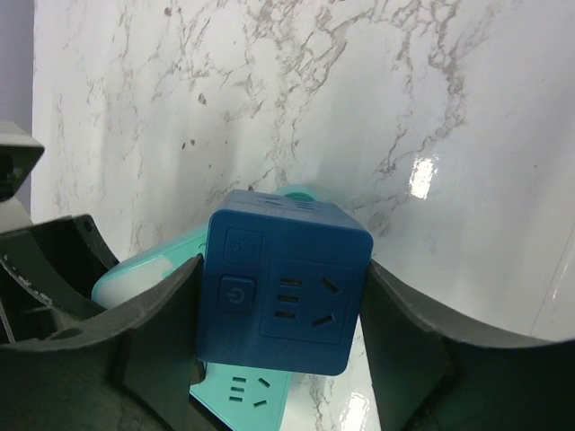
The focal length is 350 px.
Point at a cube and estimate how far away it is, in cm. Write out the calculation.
Position in the image: (283, 291)
Opposite edges: (204, 274), (362, 292)
Size in the image = sqrt((362 - 204)^2 + (292 - 274)^2) = 159 px
Real size ≈ 5.7 cm
Distance from the camera = focal length * real size / size in the image = 350 * 5.7 / 159 = 12.5 cm
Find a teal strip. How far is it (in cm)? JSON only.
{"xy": [241, 393], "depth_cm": 19.2}
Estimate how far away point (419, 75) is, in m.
0.171
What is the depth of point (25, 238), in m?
0.175
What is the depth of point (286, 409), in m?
0.240
